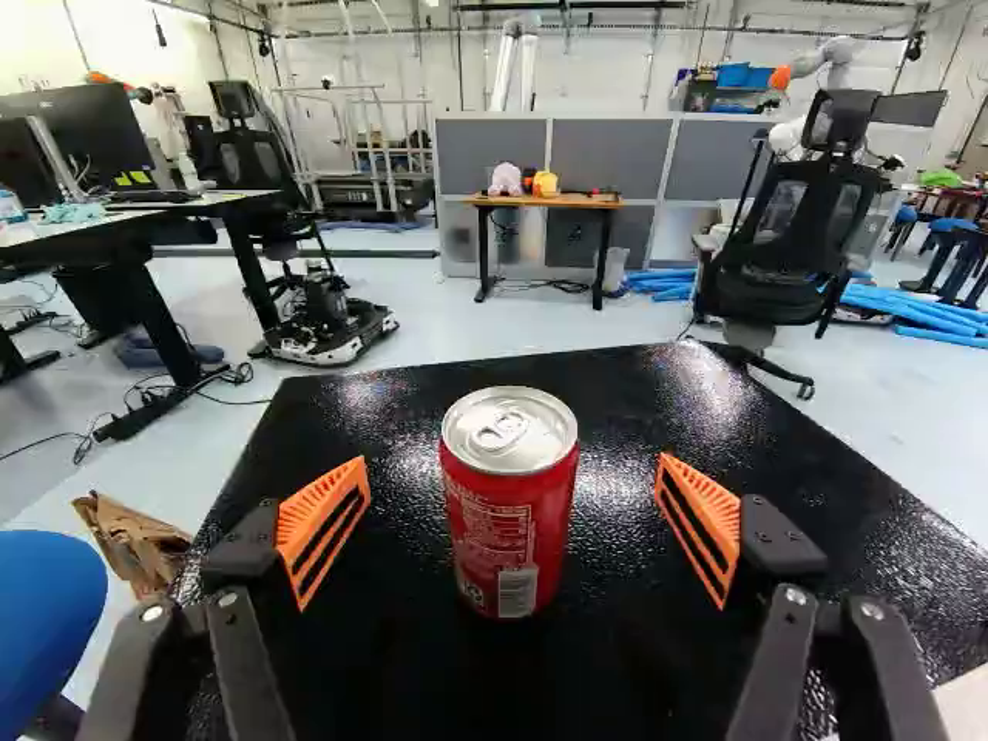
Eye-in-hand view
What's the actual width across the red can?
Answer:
Roughly 0.050 m.
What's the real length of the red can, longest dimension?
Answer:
close to 0.114 m
